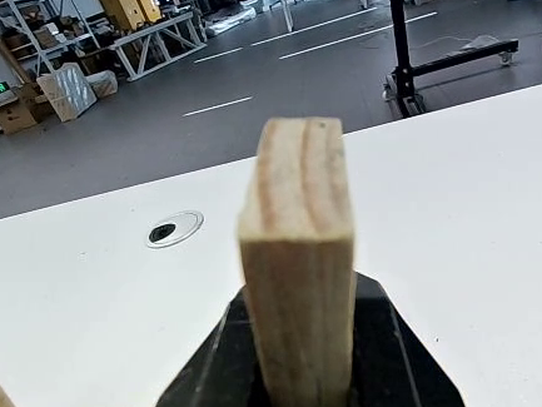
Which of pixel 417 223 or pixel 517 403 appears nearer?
pixel 517 403

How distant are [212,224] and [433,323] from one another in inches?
8.86

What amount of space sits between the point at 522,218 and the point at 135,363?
0.273 metres

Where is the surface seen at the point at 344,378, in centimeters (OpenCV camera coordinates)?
(1.1, 2.7, 5.5)

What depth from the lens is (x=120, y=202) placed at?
47.6 cm

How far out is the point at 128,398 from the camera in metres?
0.222

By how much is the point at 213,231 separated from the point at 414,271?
7.39 inches

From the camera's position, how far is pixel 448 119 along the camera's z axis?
0.385 m

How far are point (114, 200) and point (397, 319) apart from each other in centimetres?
47.1

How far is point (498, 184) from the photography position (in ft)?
0.915

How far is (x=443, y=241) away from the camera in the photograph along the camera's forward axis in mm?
248

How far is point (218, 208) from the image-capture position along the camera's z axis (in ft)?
1.266

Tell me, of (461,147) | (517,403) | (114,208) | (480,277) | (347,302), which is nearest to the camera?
(347,302)

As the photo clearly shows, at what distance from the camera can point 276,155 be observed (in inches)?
2.57

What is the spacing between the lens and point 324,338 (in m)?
0.052

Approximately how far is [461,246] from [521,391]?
0.338ft

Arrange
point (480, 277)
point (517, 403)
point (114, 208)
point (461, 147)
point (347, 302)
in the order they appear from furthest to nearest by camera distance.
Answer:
point (114, 208)
point (461, 147)
point (480, 277)
point (517, 403)
point (347, 302)

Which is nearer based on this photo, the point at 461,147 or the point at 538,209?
the point at 538,209

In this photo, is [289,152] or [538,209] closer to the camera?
[289,152]

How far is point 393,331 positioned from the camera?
0.064 m

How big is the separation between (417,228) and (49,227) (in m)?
0.431

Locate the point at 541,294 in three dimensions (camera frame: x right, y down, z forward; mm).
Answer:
(146, 49, 192)

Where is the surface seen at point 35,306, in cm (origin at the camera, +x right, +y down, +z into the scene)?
(-21.0, 9.2, 34.5)
